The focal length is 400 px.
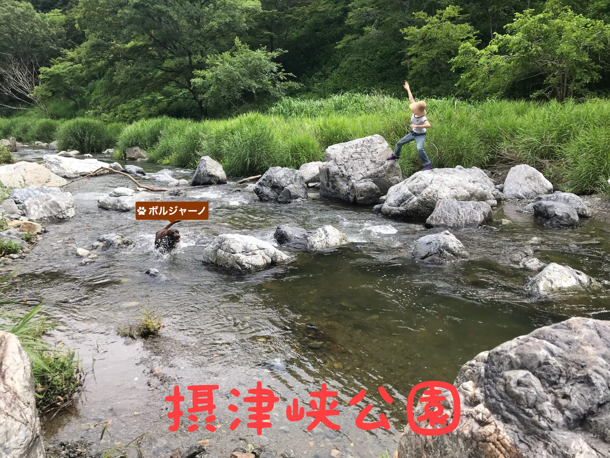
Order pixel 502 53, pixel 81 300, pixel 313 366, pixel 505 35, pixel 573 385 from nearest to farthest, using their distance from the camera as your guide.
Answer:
pixel 573 385, pixel 313 366, pixel 81 300, pixel 505 35, pixel 502 53

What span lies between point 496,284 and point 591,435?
3264mm

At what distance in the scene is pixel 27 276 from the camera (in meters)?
4.98

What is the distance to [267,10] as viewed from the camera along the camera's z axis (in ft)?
98.7

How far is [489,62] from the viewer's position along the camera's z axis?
1398 centimetres

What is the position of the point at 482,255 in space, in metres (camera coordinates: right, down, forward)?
(2.46, 0.36, 5.60)

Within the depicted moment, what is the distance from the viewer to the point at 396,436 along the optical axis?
249 cm

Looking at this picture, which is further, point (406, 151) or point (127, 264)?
point (406, 151)

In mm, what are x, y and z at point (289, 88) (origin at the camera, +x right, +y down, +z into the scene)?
(-993, -9288, 26719)

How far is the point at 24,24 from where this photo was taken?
36469mm

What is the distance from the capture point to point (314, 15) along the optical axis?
29.3 m

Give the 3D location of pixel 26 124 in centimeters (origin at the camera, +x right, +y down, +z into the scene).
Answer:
(-2035, -761, 2953)

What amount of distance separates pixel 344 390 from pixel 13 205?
25.5 feet

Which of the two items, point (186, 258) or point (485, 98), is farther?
point (485, 98)

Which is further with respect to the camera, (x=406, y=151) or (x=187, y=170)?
(x=187, y=170)

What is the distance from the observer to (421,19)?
20.9 metres

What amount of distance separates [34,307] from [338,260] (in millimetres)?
3557

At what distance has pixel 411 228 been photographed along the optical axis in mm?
7191

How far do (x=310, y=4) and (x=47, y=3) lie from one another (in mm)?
36430

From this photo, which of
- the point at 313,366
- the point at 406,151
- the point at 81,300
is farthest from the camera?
the point at 406,151

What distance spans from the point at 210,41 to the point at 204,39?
60 centimetres

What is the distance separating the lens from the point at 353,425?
8.49ft

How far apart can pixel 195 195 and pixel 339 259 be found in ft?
18.5
